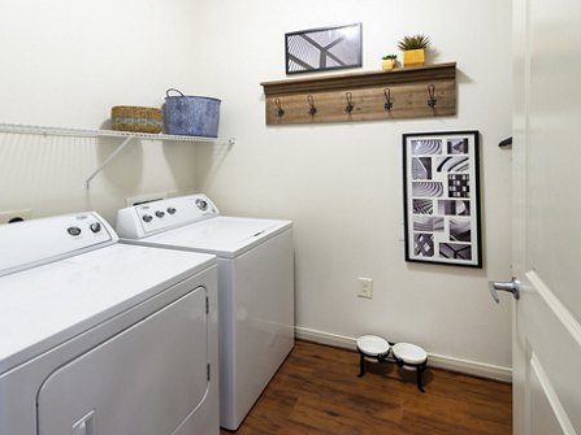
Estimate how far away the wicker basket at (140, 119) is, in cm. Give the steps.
Edge pixels: (110, 117), (163, 121)
True size ≈ 25.4 cm
Size in pixels = √((163 − 110)² + (121 − 117)²) = 53 px
Focal length ≈ 390 px
Depth = focal length × true size ÷ size in pixels = 390 × 25.4 ÷ 53 = 186.9 cm
